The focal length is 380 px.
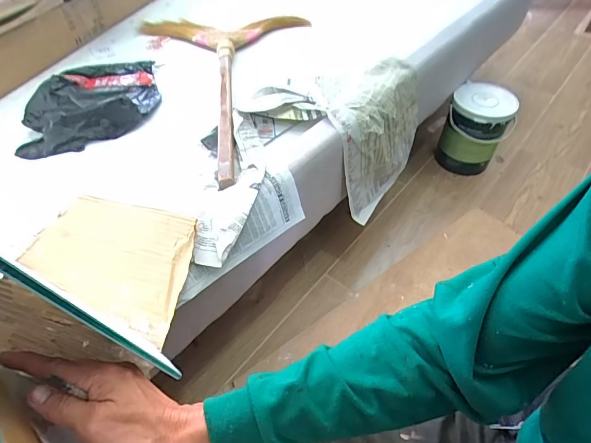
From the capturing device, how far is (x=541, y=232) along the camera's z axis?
285 millimetres

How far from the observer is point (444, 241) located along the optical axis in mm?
949

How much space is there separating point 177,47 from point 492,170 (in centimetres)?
91.2

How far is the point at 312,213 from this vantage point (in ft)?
2.286

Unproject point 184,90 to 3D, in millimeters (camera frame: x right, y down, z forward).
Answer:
(-288, -341, 976)

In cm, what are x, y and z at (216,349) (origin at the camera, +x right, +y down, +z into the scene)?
(-16.8, 27.2, 80.2)

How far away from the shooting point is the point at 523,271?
28.1 cm

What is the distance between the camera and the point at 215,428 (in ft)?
0.968

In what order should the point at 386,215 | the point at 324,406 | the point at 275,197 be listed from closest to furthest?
the point at 324,406, the point at 275,197, the point at 386,215

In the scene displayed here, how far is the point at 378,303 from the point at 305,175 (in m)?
0.393

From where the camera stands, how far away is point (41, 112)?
0.695 meters

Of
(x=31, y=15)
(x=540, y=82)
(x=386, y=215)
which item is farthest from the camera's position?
(x=540, y=82)

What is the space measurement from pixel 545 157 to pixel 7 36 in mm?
1350

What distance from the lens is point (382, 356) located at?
0.325 meters

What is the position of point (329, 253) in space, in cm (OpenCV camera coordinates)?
(8.5, 7.9, 93.8)

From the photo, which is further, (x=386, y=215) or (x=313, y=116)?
(x=386, y=215)

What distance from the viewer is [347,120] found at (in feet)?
2.113

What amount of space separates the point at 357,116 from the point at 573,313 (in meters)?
0.475

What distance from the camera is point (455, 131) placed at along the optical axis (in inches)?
39.64

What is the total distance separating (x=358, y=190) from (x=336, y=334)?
31.5 centimetres

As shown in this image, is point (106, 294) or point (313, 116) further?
point (313, 116)

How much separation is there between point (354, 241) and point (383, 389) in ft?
2.148
